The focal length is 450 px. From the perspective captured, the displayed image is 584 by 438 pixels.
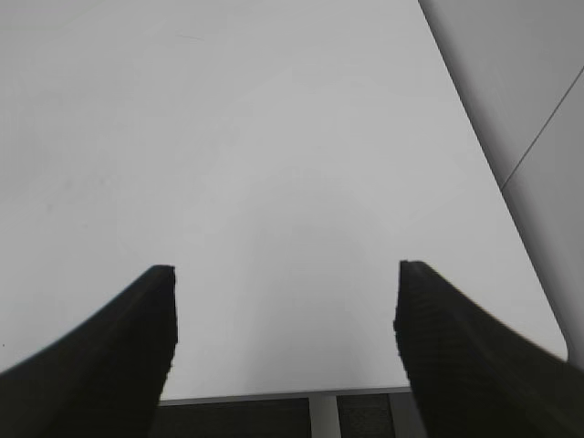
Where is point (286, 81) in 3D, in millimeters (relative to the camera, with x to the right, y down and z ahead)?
(-8, -147, 545)

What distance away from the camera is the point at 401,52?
1.943 ft

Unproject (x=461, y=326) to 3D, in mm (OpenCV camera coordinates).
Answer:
(32, 24, 86)

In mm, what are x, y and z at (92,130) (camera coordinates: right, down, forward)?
(-214, -77, 478)

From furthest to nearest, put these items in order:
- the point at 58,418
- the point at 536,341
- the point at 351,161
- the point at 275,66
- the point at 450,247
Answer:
the point at 275,66
the point at 351,161
the point at 450,247
the point at 536,341
the point at 58,418

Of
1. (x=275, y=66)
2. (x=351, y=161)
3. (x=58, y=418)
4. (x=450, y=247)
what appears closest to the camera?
(x=58, y=418)

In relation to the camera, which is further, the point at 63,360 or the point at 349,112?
the point at 349,112

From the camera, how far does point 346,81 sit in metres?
0.55

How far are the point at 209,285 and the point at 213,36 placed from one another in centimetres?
35.2

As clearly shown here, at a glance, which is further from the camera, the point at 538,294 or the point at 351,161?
the point at 351,161

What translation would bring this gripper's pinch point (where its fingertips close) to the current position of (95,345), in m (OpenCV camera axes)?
(-0.034, 0.000, -0.041)

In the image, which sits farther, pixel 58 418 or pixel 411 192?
pixel 411 192

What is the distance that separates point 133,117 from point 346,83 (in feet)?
0.83

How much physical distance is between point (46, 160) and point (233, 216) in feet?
0.65

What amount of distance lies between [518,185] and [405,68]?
20.7cm

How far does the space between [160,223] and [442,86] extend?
37.6 centimetres

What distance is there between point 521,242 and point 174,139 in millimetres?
362

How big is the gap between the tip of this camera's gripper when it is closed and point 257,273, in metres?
0.28

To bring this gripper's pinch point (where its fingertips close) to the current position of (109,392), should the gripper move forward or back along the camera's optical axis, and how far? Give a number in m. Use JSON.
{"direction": "back", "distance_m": 0.043}

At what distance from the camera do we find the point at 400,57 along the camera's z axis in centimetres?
58.7

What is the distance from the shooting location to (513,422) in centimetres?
6.4

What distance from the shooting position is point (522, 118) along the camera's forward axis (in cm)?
45.6

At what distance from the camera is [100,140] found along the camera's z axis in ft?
1.54

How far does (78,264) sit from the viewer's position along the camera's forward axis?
38.8 cm

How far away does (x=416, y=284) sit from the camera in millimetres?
104

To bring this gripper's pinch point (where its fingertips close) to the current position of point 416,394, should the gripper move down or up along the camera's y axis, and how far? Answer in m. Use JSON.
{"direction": "down", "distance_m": 0.020}

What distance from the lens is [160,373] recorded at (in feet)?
0.34
